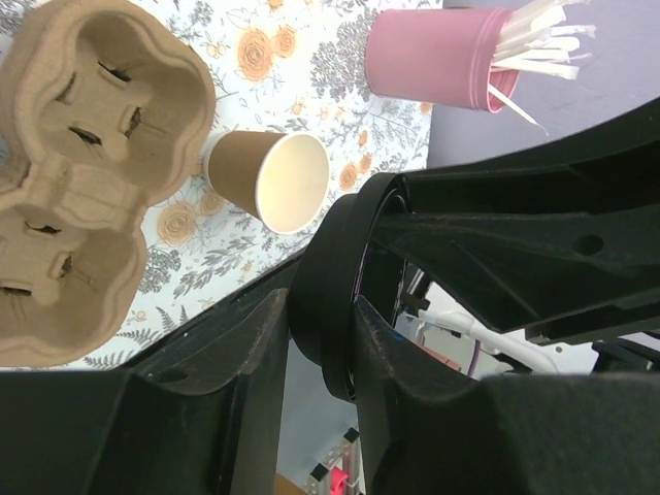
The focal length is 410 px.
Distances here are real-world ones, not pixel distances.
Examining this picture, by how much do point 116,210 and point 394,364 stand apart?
8.69 inches

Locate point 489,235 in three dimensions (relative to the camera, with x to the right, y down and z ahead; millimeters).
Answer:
(62, -6, 150)

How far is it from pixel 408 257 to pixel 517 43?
331mm

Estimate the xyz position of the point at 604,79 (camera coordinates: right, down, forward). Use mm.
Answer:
(386, -234, 545)

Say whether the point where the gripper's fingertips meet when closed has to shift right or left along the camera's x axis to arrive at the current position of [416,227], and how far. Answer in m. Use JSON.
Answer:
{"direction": "right", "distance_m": 0.039}

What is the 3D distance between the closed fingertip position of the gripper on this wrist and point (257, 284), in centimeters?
34.6

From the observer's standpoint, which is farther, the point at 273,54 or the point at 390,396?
the point at 273,54

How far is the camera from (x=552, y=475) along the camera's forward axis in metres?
0.028

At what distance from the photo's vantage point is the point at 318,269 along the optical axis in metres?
0.132

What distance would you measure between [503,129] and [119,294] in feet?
2.066

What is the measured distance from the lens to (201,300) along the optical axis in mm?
426

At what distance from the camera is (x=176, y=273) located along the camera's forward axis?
38.9 cm

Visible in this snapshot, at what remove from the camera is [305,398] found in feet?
2.229

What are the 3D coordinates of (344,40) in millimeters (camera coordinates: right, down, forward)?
(26, -240, 458)

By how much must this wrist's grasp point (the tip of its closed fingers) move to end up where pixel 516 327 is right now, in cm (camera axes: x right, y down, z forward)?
(8.7, 1.6, 2.8)

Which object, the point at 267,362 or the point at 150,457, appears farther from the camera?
the point at 267,362

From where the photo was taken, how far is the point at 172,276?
0.387m

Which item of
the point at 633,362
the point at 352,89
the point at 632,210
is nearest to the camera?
the point at 632,210

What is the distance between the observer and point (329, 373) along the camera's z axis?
0.440ft

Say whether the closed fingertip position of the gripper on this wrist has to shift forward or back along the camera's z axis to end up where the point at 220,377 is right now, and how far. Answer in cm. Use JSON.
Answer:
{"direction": "back", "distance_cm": 7.9}

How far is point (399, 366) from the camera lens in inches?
3.10

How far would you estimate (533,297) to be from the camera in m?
0.164

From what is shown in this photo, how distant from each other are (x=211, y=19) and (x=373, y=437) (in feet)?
1.165

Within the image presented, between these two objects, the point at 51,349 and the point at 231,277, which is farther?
the point at 231,277

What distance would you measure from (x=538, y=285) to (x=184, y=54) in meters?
0.231

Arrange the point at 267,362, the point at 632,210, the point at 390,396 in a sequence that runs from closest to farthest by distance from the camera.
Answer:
1. the point at 390,396
2. the point at 267,362
3. the point at 632,210

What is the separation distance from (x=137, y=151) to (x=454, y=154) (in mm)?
602
